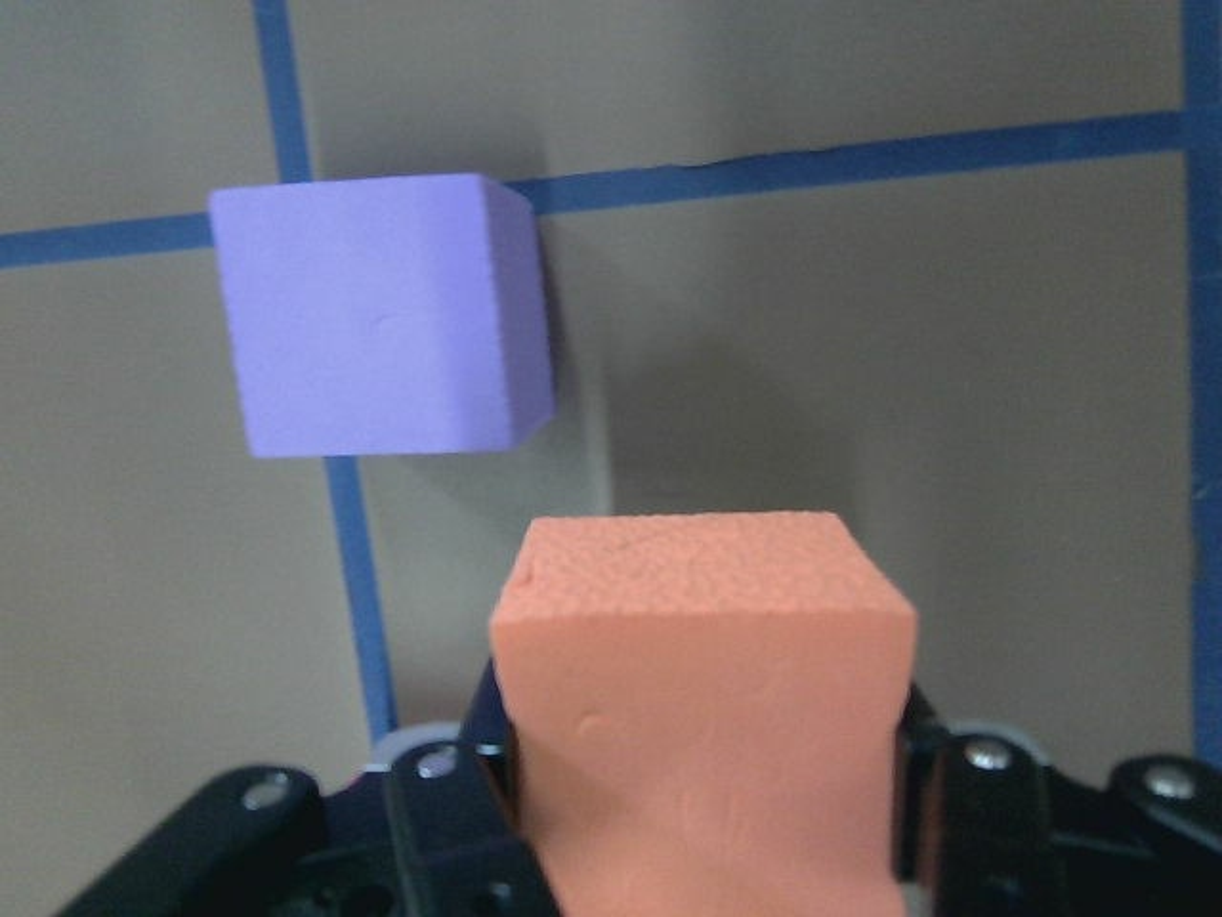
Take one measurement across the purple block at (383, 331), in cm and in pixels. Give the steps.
Actual size ≈ 5.7 cm
Edge pixels: (372, 180), (392, 451)
Size in pixels = √((392 − 372)² + (451 − 180)²) = 272 px
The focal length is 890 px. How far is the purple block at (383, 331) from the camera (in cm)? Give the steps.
Distance = focal length × actual size ÷ size in pixels = 890 × 5.7 ÷ 272 = 18.7 cm
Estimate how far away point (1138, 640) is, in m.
0.249
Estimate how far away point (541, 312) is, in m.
0.240
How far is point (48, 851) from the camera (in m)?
0.300
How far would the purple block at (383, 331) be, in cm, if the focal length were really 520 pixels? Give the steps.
Distance = focal length × actual size ÷ size in pixels = 520 × 5.7 ÷ 272 = 10.9 cm
